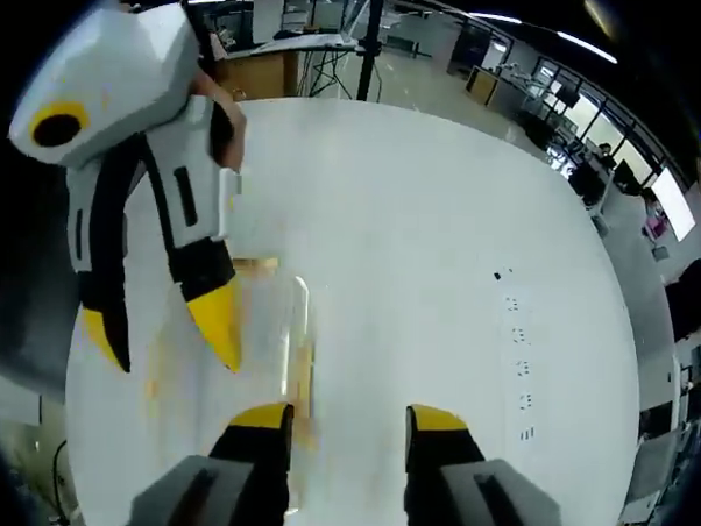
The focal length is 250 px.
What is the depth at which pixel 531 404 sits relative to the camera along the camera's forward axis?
204mm

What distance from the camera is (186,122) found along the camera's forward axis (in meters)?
0.073

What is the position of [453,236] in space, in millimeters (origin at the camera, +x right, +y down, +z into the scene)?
(141, -38, 316)

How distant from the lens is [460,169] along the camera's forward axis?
16.59 inches

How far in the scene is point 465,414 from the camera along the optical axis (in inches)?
7.67

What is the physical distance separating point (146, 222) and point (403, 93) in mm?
3397

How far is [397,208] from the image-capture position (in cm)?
32.6

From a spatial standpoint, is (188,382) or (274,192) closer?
(188,382)

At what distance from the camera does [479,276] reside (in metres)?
0.288

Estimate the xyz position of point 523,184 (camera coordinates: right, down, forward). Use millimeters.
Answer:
(416, -202, 464)

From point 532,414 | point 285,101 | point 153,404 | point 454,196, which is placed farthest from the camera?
point 285,101

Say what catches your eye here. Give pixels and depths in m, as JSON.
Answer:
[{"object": "container", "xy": [269, 350], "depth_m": 0.207}]

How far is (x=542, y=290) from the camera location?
11.77 inches

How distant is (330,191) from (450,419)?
301mm

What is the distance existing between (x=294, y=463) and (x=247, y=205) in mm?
297

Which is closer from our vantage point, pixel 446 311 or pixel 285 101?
pixel 446 311

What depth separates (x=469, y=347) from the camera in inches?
9.27

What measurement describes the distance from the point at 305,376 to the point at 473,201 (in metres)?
0.366
